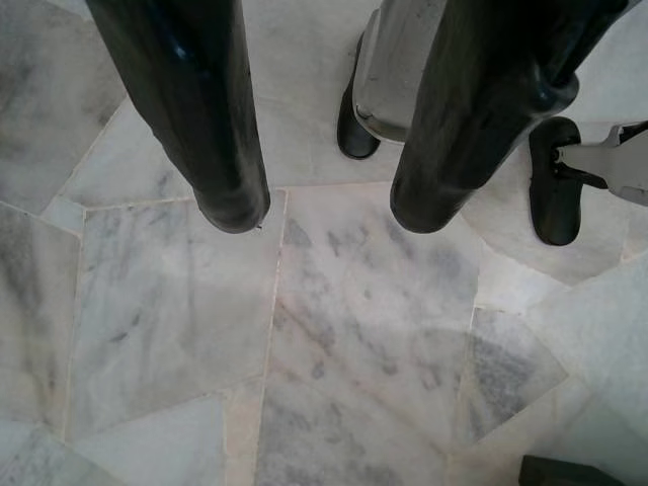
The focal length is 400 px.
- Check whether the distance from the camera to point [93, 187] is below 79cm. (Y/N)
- Y
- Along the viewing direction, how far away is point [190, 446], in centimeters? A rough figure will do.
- 66cm
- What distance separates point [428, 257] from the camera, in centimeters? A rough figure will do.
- 63cm
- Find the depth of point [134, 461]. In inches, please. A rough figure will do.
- 26in
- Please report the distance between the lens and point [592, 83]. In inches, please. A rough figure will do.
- 24in
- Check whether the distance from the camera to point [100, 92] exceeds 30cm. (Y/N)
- Y
